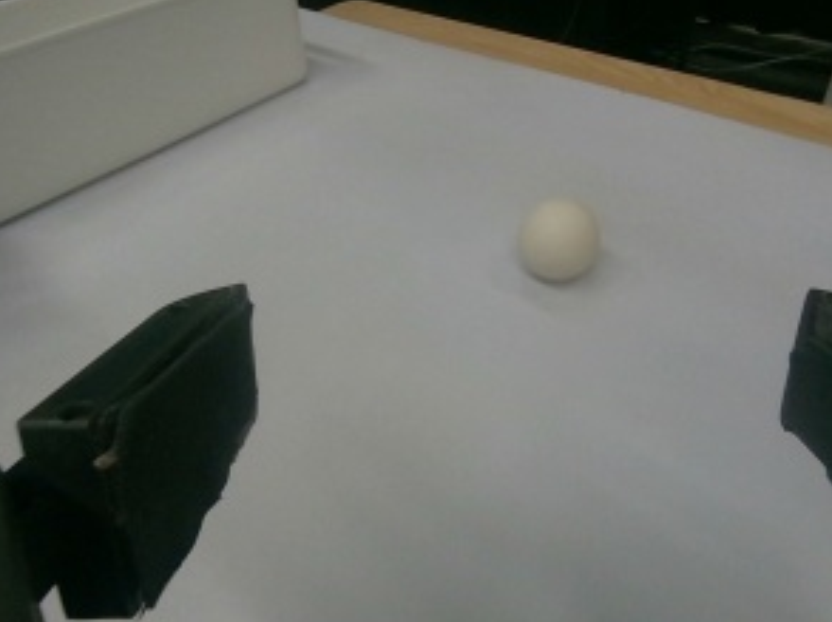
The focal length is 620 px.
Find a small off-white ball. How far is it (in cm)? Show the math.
Pixel: (560, 234)
Edge pixels: (559, 200), (559, 279)
Span in the image = 279 - 200 = 79 px
Real span ~ 3.8 cm
Distance from the camera = focal length * real span / span in the image = 620 * 3.8 / 79 = 29.8 cm
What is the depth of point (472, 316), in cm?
29.4
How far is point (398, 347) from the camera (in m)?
0.28
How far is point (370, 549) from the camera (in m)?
0.21
